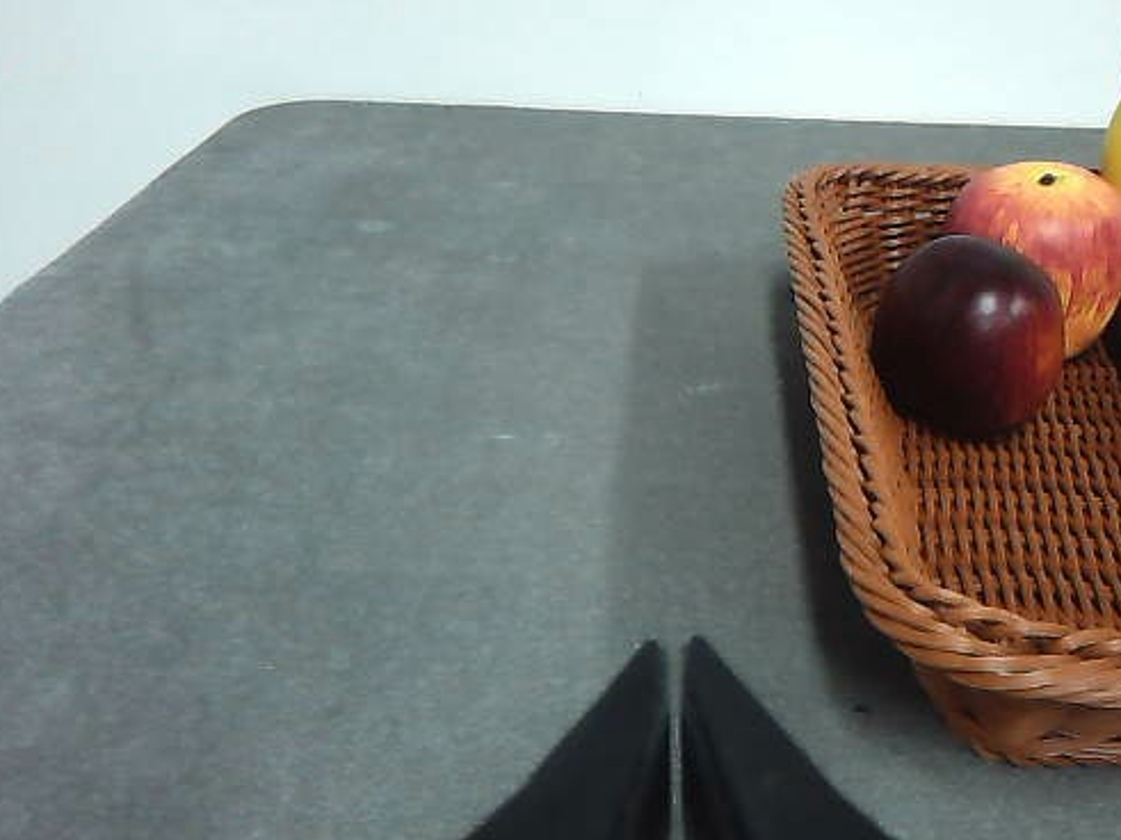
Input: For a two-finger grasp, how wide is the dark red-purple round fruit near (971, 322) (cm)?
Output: 6.2cm
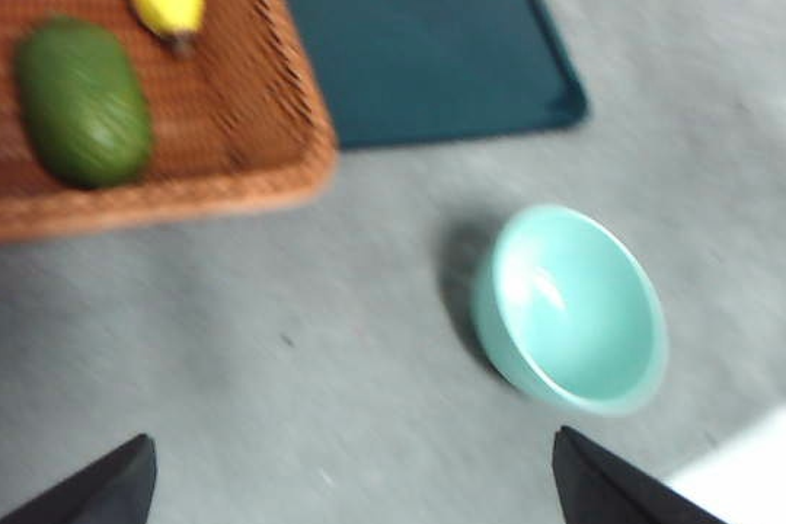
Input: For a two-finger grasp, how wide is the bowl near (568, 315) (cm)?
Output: 12.4cm
